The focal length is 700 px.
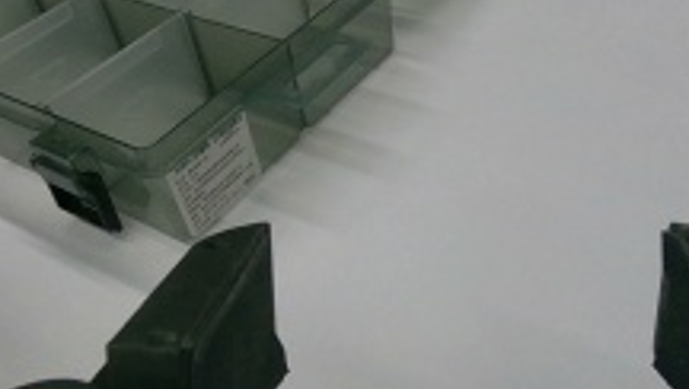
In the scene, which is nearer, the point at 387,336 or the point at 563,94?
the point at 387,336

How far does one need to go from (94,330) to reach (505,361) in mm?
121

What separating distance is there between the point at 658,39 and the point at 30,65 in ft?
0.80

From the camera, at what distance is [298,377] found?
0.19 m

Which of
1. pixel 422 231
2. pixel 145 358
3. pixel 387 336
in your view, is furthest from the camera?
pixel 422 231

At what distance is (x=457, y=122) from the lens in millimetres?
257

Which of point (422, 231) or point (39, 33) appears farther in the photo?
point (39, 33)

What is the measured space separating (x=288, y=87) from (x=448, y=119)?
0.06 m

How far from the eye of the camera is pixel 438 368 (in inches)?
7.26

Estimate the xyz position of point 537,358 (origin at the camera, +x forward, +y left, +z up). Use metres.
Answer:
(0.181, -0.052, -0.044)

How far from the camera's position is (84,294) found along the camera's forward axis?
0.22m

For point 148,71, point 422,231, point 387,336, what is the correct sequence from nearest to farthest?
point 387,336 < point 422,231 < point 148,71

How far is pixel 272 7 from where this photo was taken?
0.969 ft

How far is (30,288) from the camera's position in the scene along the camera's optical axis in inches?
9.00

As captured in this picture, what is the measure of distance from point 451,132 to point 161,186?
0.10 metres

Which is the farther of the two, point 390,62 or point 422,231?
point 390,62

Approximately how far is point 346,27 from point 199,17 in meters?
0.05

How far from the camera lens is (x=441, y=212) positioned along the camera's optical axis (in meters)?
0.23

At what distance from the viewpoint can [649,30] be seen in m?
0.28

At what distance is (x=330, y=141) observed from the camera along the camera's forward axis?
26.0 centimetres

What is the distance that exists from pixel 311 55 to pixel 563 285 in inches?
4.55

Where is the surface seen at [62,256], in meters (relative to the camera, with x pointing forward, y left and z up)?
(0.237, 0.092, -0.021)

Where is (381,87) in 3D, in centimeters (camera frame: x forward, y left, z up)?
(27.9, -1.5, 4.2)
